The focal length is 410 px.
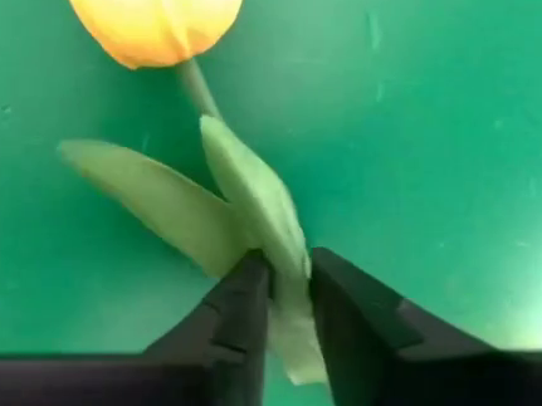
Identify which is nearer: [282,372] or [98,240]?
[98,240]

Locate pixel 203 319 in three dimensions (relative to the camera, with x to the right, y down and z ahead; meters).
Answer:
(-0.011, 0.019, 0.066)

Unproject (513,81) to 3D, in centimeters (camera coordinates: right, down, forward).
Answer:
(6.7, -3.4, 11.5)

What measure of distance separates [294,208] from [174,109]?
1.61 inches

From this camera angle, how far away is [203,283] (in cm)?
11.1

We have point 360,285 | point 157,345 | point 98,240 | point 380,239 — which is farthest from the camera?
point 380,239

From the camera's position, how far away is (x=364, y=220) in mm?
118

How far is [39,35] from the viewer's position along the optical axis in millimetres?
83

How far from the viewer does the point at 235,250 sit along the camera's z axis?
0.343ft

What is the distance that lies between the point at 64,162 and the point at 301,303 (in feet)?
0.22

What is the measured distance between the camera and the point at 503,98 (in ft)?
0.38

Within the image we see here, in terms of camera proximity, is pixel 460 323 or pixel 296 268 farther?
pixel 460 323

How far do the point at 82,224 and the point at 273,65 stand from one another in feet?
0.20

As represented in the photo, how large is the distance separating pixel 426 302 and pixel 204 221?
0.08m

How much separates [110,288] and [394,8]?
10.2 cm

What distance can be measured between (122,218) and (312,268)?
0.159 feet

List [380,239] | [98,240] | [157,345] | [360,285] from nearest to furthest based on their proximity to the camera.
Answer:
[157,345]
[360,285]
[98,240]
[380,239]

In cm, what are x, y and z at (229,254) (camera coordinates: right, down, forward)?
(-1.1, 1.3, 10.4)

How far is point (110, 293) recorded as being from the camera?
4.15 inches

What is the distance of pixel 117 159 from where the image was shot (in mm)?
95

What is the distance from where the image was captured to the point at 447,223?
0.12 m

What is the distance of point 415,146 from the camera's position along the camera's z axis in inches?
4.49

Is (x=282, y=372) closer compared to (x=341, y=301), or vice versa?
(x=341, y=301)
